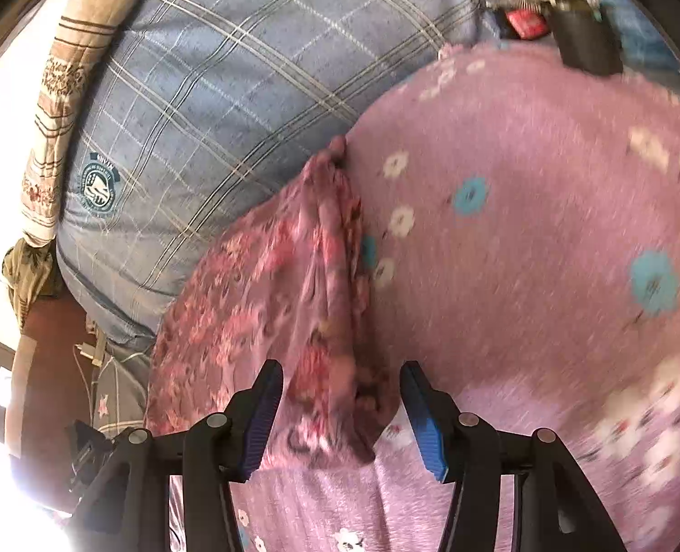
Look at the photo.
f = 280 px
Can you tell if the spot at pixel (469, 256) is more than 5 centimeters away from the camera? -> yes
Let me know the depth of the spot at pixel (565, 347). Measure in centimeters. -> About 7.6 centimeters.
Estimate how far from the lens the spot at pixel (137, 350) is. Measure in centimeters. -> Maybe 61.1 centimeters.
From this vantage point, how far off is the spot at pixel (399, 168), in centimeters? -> Close to 18.6 centimeters.
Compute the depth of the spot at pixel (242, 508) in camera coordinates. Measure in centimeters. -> About 16.2 centimeters.
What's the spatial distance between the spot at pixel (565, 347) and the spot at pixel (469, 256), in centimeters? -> approx 6.2 centimeters
